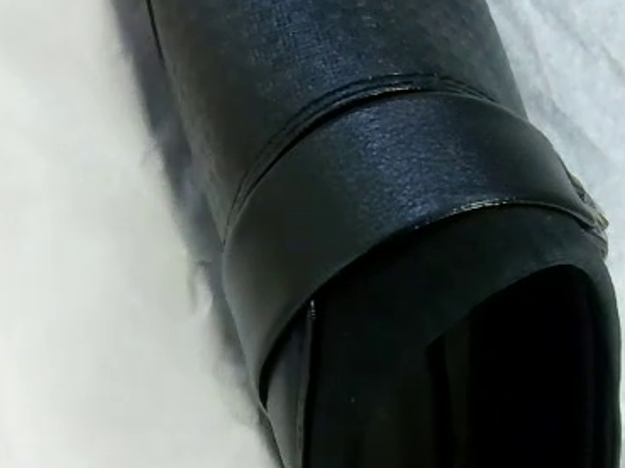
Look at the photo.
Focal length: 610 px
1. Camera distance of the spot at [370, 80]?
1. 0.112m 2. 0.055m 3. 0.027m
1. 0.112m
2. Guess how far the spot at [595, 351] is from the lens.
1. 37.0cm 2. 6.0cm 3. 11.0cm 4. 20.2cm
3. 11.0cm
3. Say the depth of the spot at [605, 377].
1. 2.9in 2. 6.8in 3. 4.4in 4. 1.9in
3. 4.4in
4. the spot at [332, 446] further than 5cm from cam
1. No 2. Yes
2. Yes
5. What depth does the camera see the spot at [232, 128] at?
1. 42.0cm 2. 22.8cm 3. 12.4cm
3. 12.4cm
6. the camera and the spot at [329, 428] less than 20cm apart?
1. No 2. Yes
2. Yes
